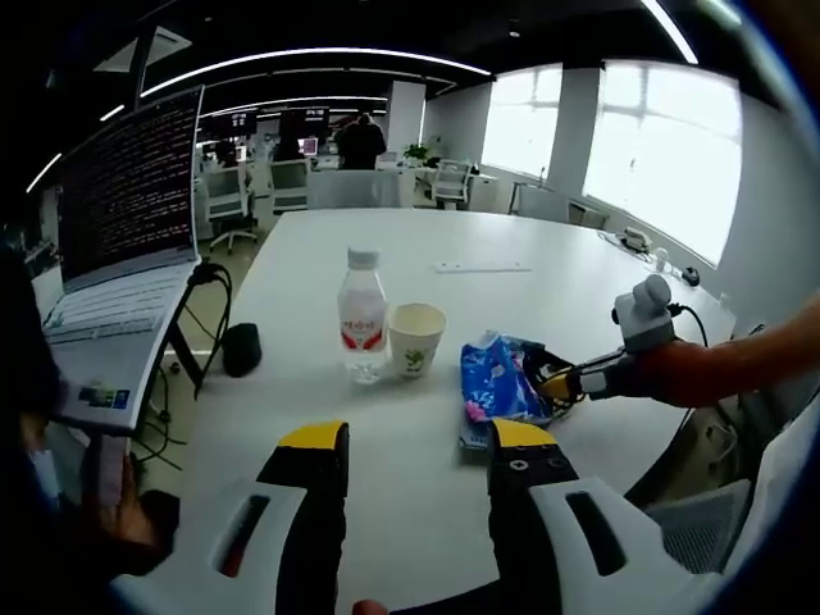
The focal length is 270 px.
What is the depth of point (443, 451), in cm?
26.4
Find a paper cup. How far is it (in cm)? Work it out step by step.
Position in the image: (417, 323)
Opposite edges: (399, 372), (424, 304)
Span in the image = √((424 - 399)² + (372 - 304)²) = 72 px
Real span ≈ 9.5 cm
Distance from the camera = focal length · real span / span in the image = 270 · 9.5 / 72 = 35.6 cm
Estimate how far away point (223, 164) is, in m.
2.052
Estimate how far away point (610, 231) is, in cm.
220.2
